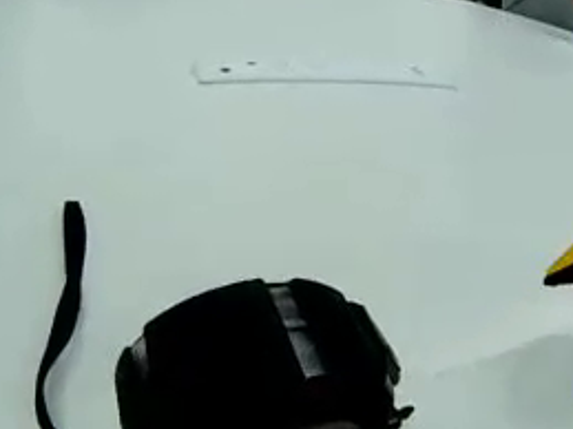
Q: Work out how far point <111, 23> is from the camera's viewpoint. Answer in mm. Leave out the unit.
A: 571
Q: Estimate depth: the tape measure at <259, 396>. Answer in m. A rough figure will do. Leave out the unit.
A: 0.11
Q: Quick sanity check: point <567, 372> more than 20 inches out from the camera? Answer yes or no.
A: no
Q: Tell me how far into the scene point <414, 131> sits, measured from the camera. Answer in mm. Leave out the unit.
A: 423
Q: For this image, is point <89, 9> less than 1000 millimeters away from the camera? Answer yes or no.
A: yes
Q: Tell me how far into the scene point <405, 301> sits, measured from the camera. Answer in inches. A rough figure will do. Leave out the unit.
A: 10
